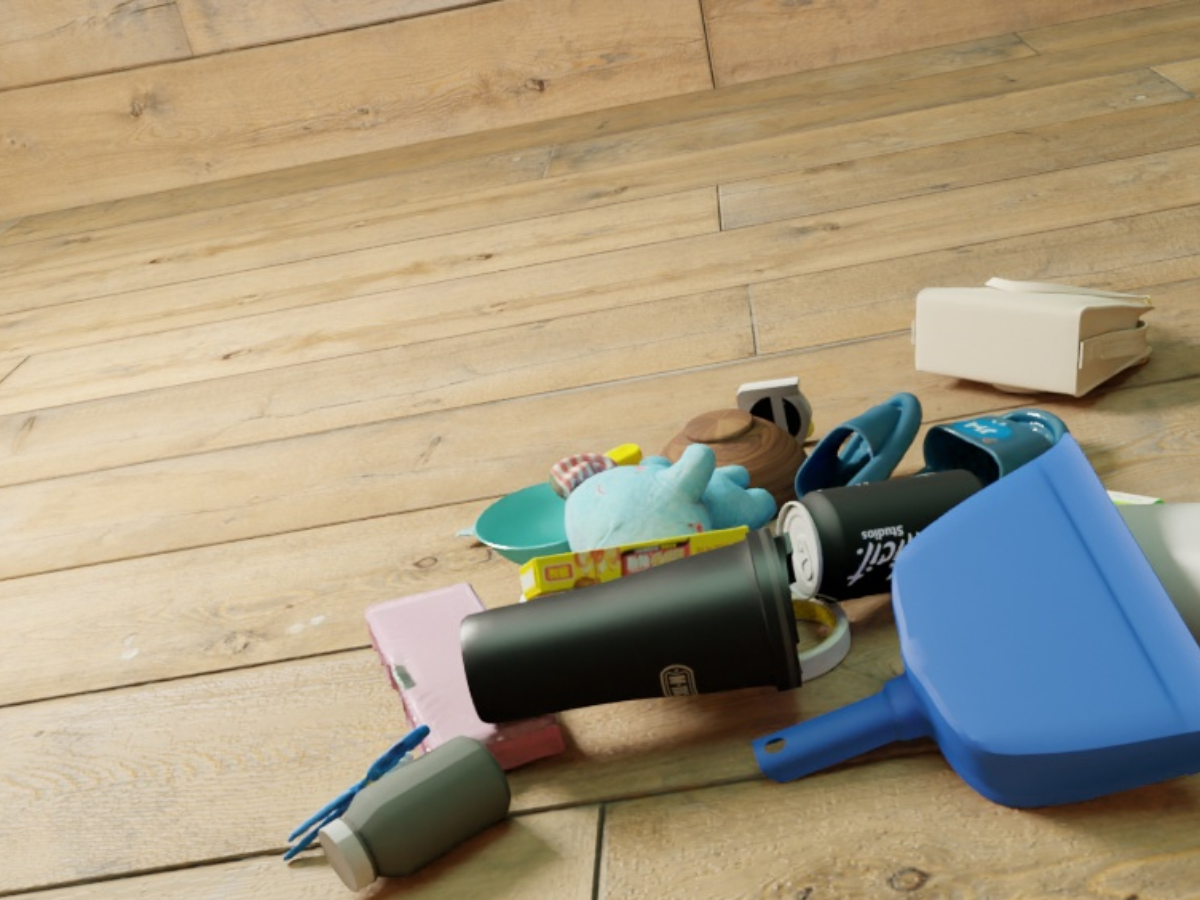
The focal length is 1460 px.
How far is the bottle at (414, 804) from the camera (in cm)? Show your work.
Opposite edges: (330, 866), (499, 764)
Real size across the view ≈ 12.0 cm
Size in the image = √((499 - 330)² + (866 - 764)²) = 197 px
Depth = focal length · real size / size in the image = 1460 · 12.0 / 197 = 88.9 cm
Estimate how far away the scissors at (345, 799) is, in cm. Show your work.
Opposite edges: (282, 856), (428, 727)
Real size across the view ≈ 12.4 cm
Size in the image = √((428 - 282)² + (856 - 727)²) = 195 px
Depth = focal length · real size / size in the image = 1460 · 12.4 / 195 = 92.8 cm
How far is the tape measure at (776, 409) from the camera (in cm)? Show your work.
Opposite edges: (739, 386), (813, 429)
Real size across the view ≈ 7.7 cm
Size in the image = √((813 - 739)² + (429 - 386)²) = 86 px
Depth = focal length · real size / size in the image = 1460 · 7.7 / 86 = 130.7 cm
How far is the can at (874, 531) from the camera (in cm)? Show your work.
Opposite edges: (776, 521), (983, 486)
Real size across the view ≈ 15.0 cm
Size in the image = √((983 - 776)² + (521 - 486)²) = 210 px
Depth = focal length · real size / size in the image = 1460 · 15.0 / 210 = 104.3 cm
